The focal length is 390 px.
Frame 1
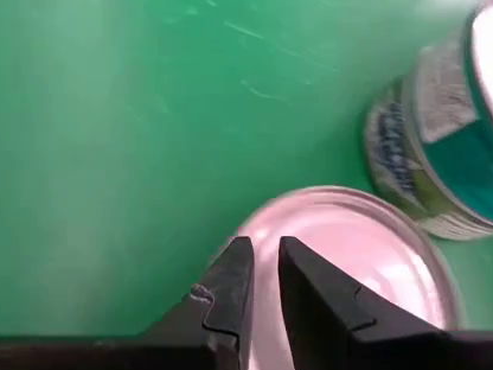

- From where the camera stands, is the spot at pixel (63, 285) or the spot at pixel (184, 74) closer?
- The closer one is the spot at pixel (63, 285).
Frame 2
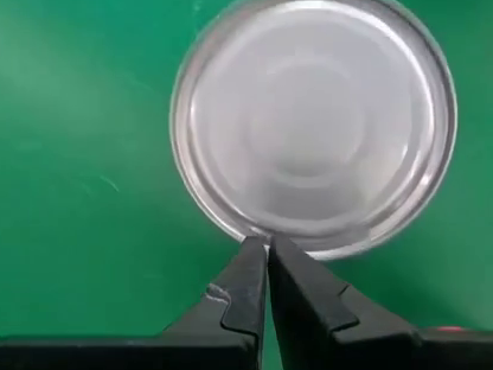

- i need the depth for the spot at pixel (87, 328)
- Roughly 158 millimetres from the viewpoint.
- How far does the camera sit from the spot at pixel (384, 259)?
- Depth: 146 millimetres.
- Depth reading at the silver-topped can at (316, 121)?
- Roughly 117 millimetres.
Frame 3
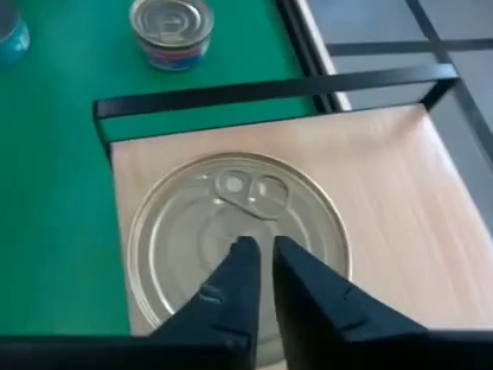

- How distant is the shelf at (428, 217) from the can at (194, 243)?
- It's about 128 millimetres.
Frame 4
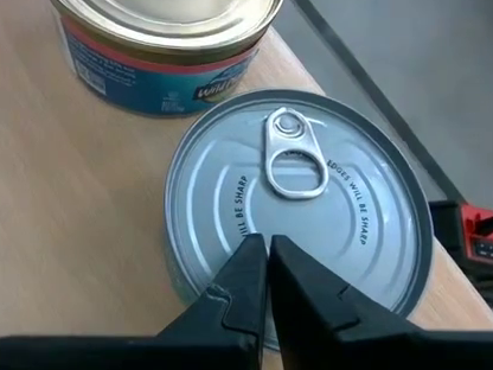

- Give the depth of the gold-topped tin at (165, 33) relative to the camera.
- Somewhere near 115 millimetres.
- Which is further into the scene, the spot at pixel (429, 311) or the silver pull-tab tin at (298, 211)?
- The spot at pixel (429, 311) lies farther out.
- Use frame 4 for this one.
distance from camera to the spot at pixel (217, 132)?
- Its depth is about 130 millimetres.
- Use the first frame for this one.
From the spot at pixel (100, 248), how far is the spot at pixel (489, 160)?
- Just about 132 millimetres.
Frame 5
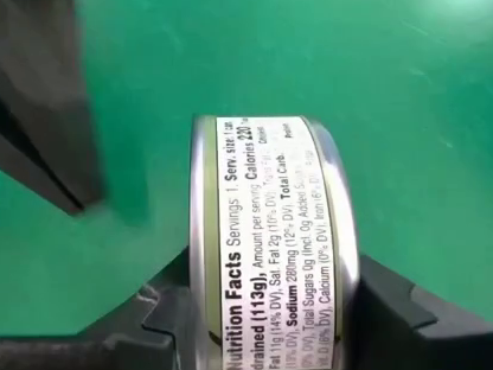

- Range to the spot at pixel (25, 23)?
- Roughly 100 millimetres.
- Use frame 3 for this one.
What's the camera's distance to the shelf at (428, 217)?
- Estimated at 213 millimetres.
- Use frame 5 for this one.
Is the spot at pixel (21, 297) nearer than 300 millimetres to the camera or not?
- yep
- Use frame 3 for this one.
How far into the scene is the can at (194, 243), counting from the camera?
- The can at (194, 243) sits about 189 millimetres away.
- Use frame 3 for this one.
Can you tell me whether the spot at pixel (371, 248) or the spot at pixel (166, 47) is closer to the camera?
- Pretty sure it's the spot at pixel (371, 248).
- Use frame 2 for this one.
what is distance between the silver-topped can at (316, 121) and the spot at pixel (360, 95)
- approx 15 millimetres
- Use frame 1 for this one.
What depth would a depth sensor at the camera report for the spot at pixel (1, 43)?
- The spot at pixel (1, 43) sits about 145 millimetres away.
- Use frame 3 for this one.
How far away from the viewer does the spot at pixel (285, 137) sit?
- Its depth is about 225 millimetres.
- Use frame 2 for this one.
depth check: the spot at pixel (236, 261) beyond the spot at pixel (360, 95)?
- nope
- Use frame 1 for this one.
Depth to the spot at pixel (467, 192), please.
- 136 millimetres from the camera.
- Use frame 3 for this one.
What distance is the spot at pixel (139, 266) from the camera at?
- 181 millimetres, roughly.
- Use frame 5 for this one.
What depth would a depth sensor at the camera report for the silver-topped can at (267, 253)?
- Depth: 74 millimetres.
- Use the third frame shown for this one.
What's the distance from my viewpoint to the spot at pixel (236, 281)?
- Estimated at 76 millimetres.
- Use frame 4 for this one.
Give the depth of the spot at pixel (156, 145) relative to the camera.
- Its depth is about 146 millimetres.
